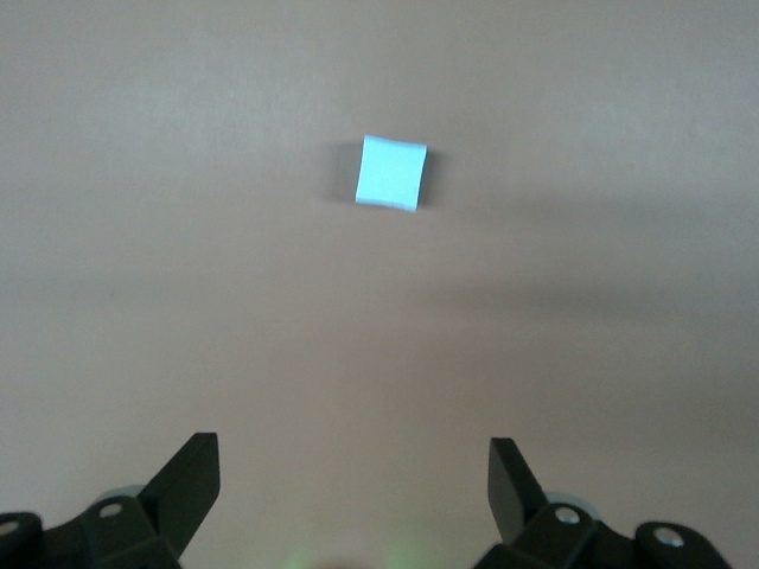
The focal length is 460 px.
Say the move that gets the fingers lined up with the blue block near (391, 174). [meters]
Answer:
0.018 m right and 0.147 m up should do it.
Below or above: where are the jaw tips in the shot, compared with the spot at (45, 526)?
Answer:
The jaw tips appear above the spot at (45, 526) in the shot.
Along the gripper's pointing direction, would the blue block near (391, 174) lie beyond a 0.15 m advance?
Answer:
yes
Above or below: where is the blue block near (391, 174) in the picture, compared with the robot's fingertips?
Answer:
The blue block near (391, 174) appears above the robot's fingertips in the picture.
